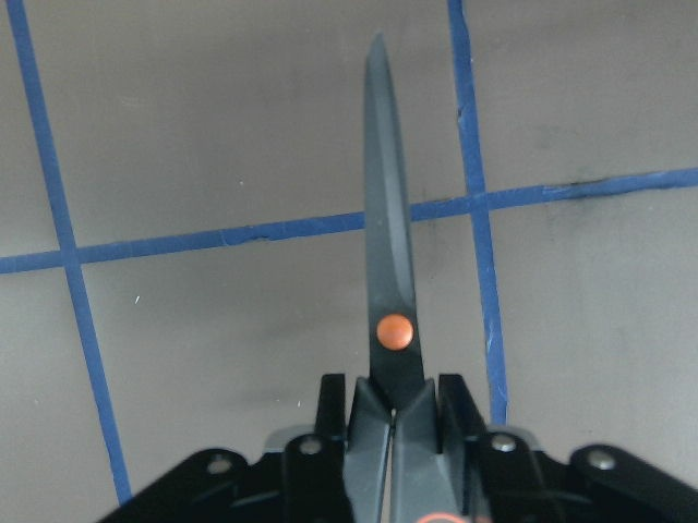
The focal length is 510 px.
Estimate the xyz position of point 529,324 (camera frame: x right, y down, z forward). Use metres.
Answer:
(0.102, 0.038, 0.304)

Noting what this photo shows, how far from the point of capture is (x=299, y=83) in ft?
0.93

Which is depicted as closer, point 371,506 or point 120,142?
point 371,506

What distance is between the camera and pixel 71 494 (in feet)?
1.11

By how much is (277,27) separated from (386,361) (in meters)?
0.21

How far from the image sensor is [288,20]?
0.915 ft

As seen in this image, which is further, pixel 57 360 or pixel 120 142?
pixel 57 360

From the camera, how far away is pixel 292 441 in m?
0.11

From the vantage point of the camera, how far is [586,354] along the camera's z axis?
306 millimetres

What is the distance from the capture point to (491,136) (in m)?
0.29

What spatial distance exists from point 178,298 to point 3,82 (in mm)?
158

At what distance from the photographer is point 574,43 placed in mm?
275

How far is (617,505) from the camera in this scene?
0.10 meters

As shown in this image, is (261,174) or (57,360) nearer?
(261,174)

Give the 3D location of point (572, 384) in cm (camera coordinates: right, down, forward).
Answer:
(13.0, 7.5, 31.0)

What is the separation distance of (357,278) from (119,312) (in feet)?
0.49

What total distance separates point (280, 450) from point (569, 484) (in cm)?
6.1

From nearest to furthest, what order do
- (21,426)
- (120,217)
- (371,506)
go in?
1. (371,506)
2. (120,217)
3. (21,426)

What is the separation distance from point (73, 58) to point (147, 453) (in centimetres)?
24.5

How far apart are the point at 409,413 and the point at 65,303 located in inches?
10.14

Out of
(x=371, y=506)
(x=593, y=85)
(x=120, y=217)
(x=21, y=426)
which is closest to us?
(x=371, y=506)

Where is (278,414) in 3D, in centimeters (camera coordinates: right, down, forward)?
(-5.0, 9.7, 32.1)

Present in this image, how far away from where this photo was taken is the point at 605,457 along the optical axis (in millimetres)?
106
